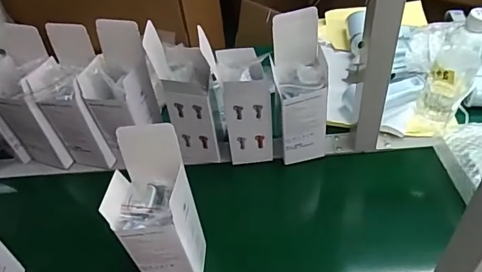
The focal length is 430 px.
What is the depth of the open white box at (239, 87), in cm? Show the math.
Opposite edges: (199, 25), (239, 164)
Physical size ≈ 23.1 cm
Size in pixels = √((239 - 199)² + (164 - 25)²) = 145 px
Distance = focal length × physical size / size in pixels = 430 × 23.1 / 145 = 68.5 cm
